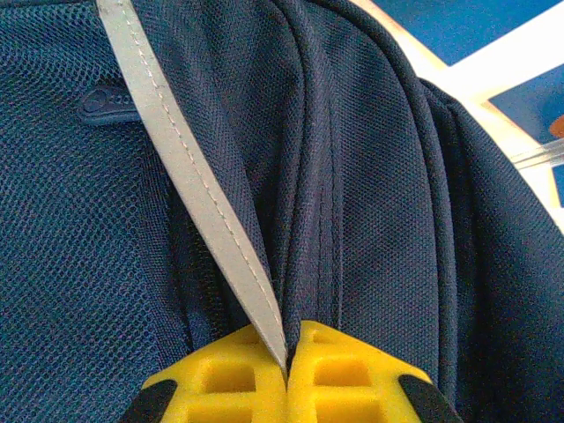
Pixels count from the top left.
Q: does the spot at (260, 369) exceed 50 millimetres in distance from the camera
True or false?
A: True.
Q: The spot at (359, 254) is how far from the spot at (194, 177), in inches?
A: 2.1 inches.
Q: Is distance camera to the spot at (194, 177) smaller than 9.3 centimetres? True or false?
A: True.
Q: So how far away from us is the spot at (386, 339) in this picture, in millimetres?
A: 95 millimetres.
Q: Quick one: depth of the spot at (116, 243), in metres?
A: 0.104 metres.
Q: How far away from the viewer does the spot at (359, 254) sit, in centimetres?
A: 9.9 centimetres.
